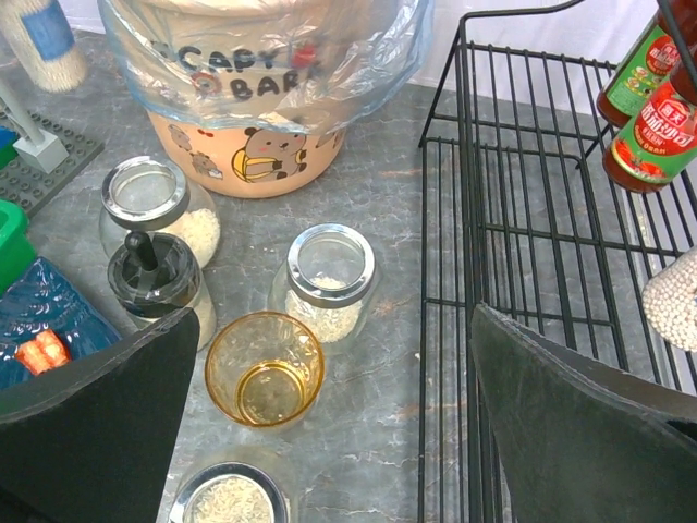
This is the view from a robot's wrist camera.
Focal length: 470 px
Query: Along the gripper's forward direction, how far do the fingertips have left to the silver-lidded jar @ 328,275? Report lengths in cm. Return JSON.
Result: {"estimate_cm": 13.8}
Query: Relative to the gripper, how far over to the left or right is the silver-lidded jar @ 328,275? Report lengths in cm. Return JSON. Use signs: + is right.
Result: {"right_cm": -0.5}
